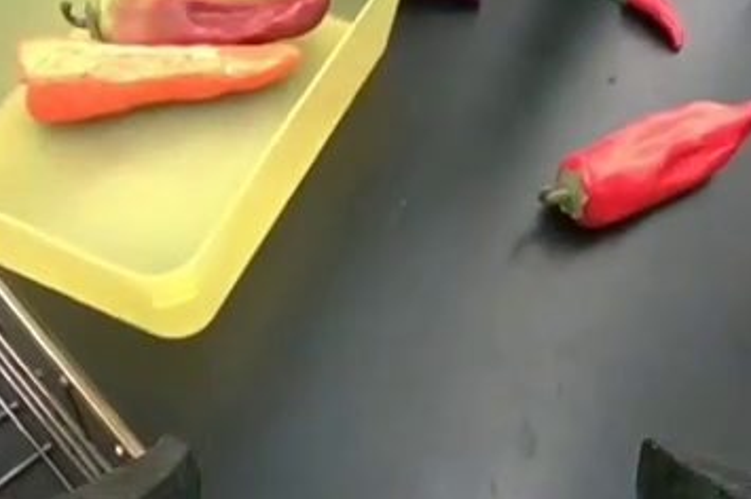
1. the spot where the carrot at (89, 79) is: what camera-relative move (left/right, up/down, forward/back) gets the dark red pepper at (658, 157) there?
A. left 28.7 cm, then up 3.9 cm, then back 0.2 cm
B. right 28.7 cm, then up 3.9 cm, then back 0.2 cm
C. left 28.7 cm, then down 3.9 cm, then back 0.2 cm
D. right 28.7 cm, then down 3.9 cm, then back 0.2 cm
A
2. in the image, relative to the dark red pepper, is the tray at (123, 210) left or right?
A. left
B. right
A
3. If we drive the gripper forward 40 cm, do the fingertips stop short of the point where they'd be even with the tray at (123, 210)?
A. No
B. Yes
A
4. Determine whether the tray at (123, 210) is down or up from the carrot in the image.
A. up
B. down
B
